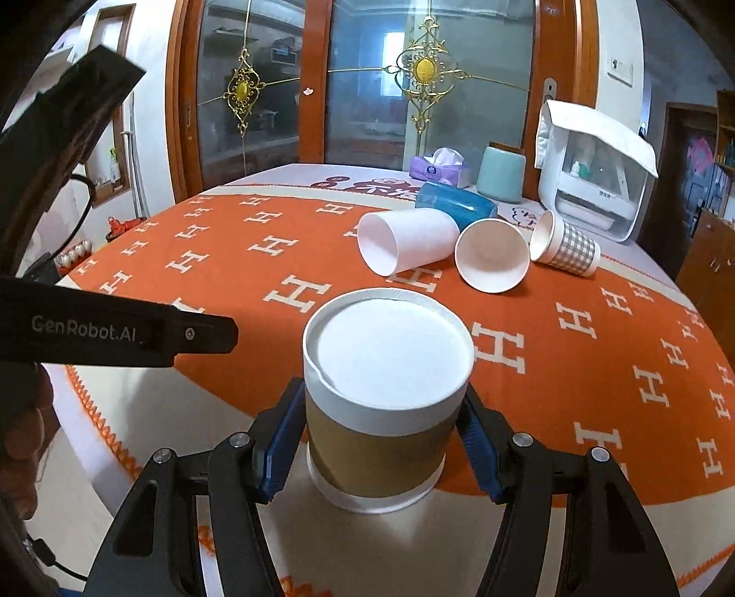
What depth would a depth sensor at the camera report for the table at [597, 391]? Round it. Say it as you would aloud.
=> seventeen centimetres
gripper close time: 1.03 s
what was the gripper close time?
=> The gripper close time was 1.03 s.
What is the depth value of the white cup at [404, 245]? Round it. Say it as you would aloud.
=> twenty-four centimetres
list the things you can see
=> Gripper, cups, tissue box, white container with clear front, patterned tablecloth, glass doors.
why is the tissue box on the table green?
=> It's purple, not green.
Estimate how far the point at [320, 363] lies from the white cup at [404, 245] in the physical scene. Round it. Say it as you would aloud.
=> nineteen centimetres
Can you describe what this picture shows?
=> A gripper holds an upside-down paper cup over a table with an orange H-patterned cloth, with more cups lying on their sides behind it and glass-paned doors in the background.
